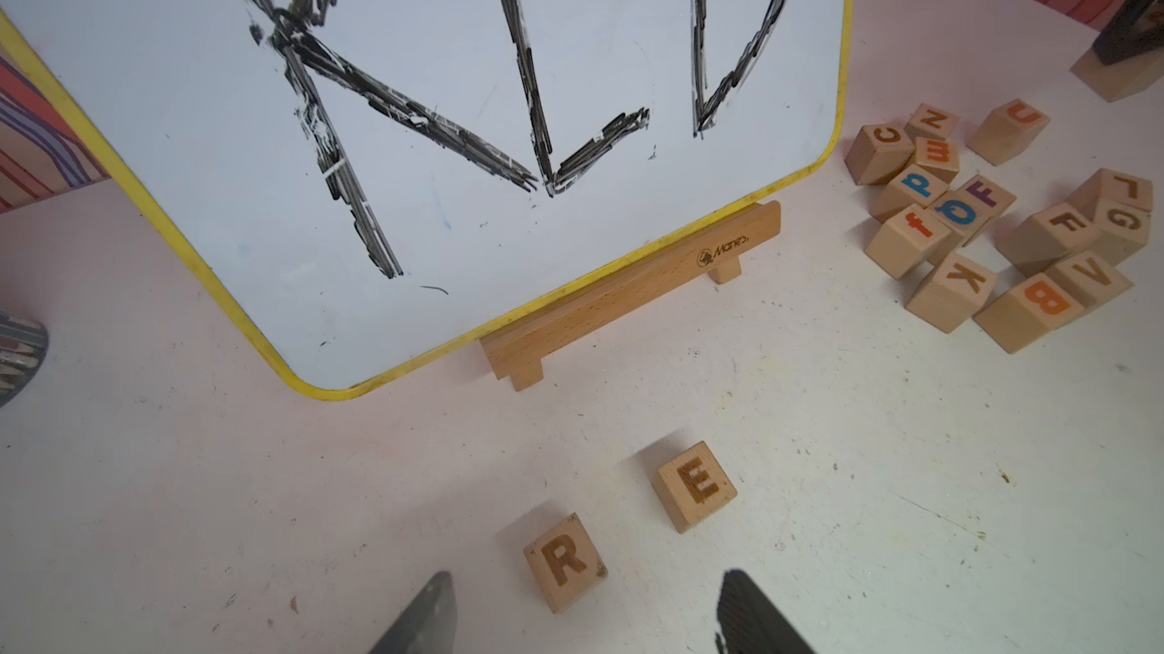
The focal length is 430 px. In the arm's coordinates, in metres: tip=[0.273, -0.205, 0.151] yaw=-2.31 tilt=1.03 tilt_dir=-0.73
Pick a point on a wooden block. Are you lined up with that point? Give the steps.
Wooden block: pixel (561, 556)
Spot straight below the gripper: (591, 621)
Gap right in the picture: about -0.013 m
Gap up in the picture: about 0.023 m
Picture right, in the arm's axes = (cos(yaw), sin(yaw)) = (cos(-2.31), sin(-2.31)) = (-0.674, -0.739)
Picture up, in the arm's axes = (-sin(yaw), cos(yaw)) = (0.739, -0.674)
Move = gap right * picture right + gap up * picture up = -0.013 * (-0.674, -0.739) + 0.023 * (0.739, -0.674) = (0.026, -0.006) m
Target = tip + move = (0.273, -0.205) + (0.026, -0.006) = (0.299, -0.211) m
Length of the move = sqrt(0.026^2 + (-0.006)^2) = 0.027 m
Lined up (within 0.02 m)? 0.027 >= 0.02, so no
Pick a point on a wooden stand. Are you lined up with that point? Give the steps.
Wooden stand: pixel (565, 320)
Spot straight below the gripper: (591, 621)
Gap right in the picture: about -0.012 m
Gap up in the picture: about 0.126 m
Picture right, in the arm's axes = (cos(yaw), sin(yaw)) = (cos(-2.31), sin(-2.31)) = (-0.674, -0.739)
Picture up, in the arm's axes = (-sin(yaw), cos(yaw)) = (0.739, -0.674)
Move = gap right * picture right + gap up * picture up = -0.012 * (-0.674, -0.739) + 0.126 * (0.739, -0.674) = (0.101, -0.076) m
Target = tip + move = (0.273, -0.205) + (0.101, -0.076) = (0.374, -0.281) m
Length of the move = sqrt(0.101^2 + (-0.076)^2) = 0.126 m
Lined up (within 0.02 m)? 0.126 >= 0.02, so no
